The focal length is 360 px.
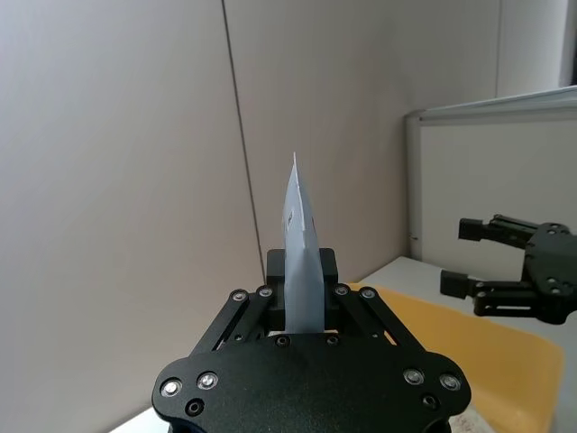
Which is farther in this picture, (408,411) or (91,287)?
(91,287)

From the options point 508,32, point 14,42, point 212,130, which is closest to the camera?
point 14,42

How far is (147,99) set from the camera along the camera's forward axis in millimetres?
441

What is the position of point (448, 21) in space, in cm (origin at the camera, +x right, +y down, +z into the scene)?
(37.5, -45.8, 81.9)

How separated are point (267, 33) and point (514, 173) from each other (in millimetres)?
539

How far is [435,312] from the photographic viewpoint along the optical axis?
1.677 ft

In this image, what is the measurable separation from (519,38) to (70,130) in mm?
1232

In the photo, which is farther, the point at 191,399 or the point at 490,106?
the point at 490,106

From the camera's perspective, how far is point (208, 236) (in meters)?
0.554

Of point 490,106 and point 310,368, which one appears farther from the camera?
point 490,106

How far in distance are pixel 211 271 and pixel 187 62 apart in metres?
0.310

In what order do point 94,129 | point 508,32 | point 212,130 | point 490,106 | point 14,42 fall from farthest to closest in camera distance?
point 508,32, point 490,106, point 212,130, point 94,129, point 14,42

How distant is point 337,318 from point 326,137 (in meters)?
0.551

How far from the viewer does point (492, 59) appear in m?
1.001

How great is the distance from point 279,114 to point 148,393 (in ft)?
1.564

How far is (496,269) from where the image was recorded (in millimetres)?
790

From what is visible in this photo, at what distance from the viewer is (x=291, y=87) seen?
0.580 meters

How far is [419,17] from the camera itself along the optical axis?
29.54 inches

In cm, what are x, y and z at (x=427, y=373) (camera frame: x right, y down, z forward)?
(4.4, 4.9, 11.0)

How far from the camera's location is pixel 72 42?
377mm

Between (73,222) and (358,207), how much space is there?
1.833 feet

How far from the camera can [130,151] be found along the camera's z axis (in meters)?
0.442

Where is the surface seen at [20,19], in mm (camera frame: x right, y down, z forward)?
(-262, -194, 345)
